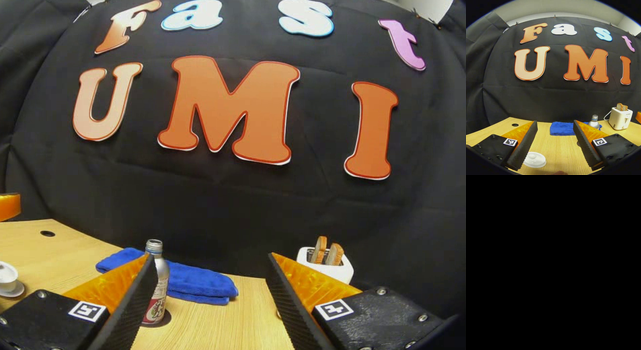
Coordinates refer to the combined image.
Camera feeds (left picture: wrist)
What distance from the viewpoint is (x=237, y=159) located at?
0.546 meters

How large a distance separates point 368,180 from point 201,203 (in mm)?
462

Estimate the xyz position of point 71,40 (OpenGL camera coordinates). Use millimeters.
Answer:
(-795, 775, -641)

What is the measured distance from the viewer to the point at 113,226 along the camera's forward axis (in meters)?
0.593

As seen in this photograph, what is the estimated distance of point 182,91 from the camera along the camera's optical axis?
1.840ft

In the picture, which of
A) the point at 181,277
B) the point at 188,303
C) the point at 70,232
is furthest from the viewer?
the point at 70,232

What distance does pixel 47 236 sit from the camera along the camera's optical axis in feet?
1.532

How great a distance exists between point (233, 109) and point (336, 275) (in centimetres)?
49.8

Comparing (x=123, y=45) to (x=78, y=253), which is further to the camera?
(x=123, y=45)

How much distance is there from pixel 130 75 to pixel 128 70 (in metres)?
0.030

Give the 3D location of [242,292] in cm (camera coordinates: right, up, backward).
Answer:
(3.4, -35.4, -49.9)

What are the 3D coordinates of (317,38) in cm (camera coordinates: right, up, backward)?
(29.4, 49.3, -53.0)

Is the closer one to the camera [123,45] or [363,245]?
[363,245]

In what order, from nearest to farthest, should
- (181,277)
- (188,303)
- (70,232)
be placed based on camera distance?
(188,303) → (181,277) → (70,232)

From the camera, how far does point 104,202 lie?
0.590 m

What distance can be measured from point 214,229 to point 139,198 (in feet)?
0.789

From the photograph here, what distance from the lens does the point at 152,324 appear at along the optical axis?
0.285 m

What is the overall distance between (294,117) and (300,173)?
16.2 cm

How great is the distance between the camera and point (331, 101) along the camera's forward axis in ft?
1.677

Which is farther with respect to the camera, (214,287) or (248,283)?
(248,283)

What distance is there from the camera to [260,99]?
0.535 meters

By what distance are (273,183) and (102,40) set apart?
0.954 m

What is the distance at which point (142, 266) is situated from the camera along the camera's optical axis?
0.403ft
